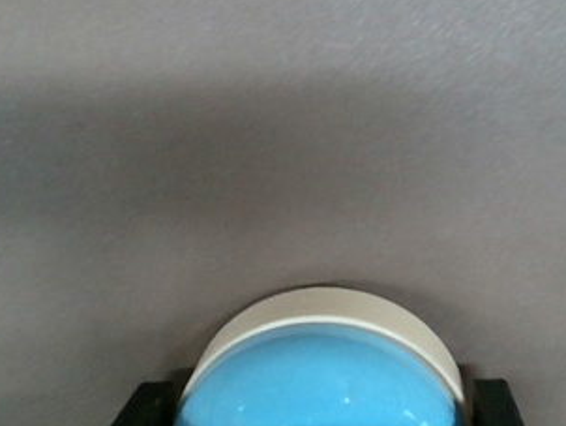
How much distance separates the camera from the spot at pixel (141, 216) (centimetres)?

15.8

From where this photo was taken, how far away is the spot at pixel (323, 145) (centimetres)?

15.3

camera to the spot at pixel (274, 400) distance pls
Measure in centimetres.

12.9

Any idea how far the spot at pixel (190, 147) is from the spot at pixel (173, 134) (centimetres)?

0.4

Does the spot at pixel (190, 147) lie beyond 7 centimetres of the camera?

yes

